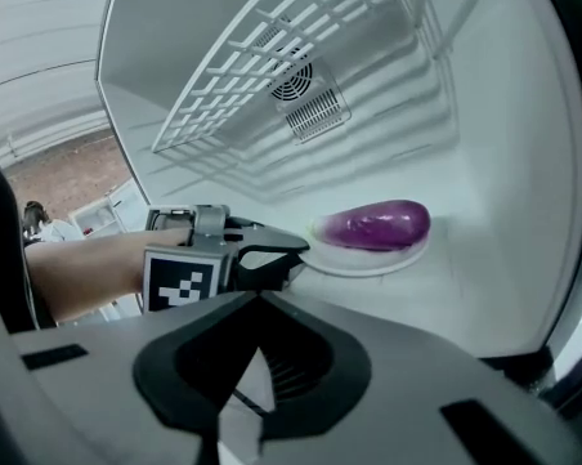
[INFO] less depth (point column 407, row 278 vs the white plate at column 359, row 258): point column 407, row 278
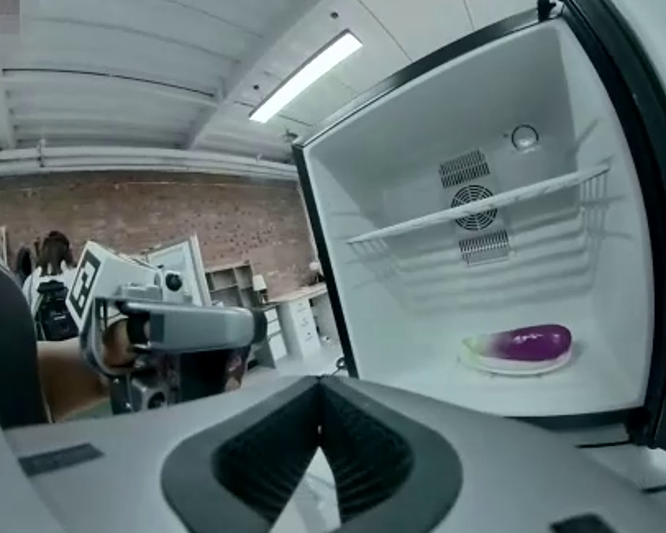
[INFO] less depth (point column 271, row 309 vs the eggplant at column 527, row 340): the eggplant at column 527, row 340
